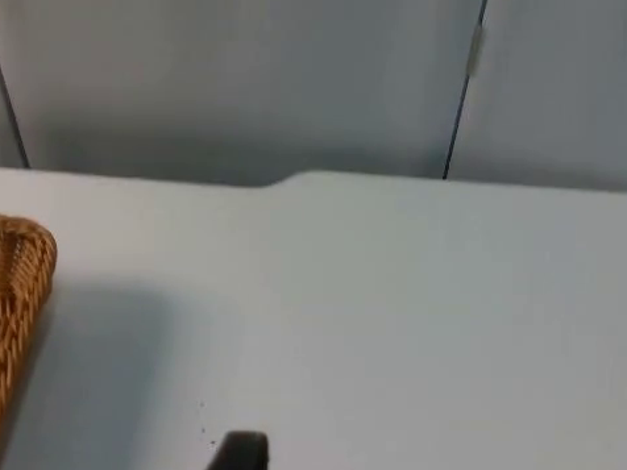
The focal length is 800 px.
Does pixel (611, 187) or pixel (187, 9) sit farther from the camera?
pixel (611, 187)
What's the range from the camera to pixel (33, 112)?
737 mm
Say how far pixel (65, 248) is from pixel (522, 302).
368 mm
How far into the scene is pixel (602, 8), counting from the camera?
630 mm
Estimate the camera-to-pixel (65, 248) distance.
652 mm
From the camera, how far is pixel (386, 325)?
607 mm
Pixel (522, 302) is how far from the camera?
629 mm
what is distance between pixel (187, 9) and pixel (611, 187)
413 mm
